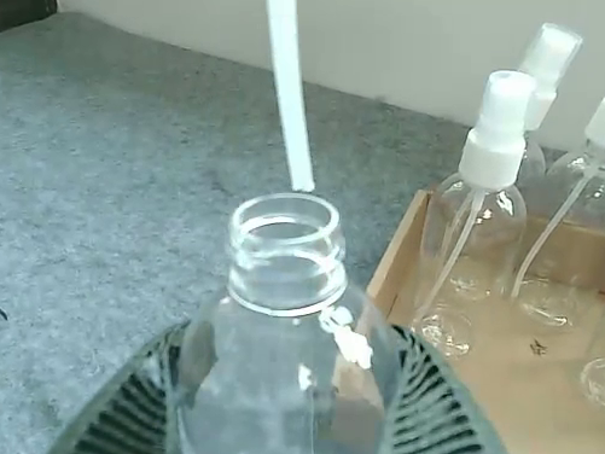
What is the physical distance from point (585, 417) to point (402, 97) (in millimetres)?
334

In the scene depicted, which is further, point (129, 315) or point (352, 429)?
point (129, 315)

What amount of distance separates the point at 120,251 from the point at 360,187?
0.17 meters

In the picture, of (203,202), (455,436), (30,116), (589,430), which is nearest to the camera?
(455,436)

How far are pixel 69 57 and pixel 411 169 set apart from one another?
414 mm

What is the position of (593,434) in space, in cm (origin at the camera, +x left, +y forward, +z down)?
(-13.0, 24.1, 9.2)

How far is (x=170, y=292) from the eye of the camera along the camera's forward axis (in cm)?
31.4

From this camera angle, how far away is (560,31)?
0.22m

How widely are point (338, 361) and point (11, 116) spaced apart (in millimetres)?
489

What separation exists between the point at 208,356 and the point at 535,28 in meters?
0.41

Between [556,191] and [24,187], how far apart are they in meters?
0.35

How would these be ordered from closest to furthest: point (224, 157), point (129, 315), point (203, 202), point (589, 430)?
1. point (589, 430)
2. point (129, 315)
3. point (203, 202)
4. point (224, 157)

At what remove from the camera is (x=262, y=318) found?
0.10 m

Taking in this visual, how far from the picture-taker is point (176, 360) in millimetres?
108

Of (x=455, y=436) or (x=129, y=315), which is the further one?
(x=129, y=315)

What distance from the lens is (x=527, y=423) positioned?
246mm

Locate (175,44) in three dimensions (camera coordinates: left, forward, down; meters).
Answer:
(0.148, 0.638, -0.213)

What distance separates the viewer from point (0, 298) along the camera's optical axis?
12.36 inches

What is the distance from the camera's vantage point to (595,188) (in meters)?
0.25

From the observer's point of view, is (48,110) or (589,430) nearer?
(589,430)

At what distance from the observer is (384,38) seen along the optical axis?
1.596 feet

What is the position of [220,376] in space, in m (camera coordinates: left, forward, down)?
(0.016, 0.104, 0.028)

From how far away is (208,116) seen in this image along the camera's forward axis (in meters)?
0.49
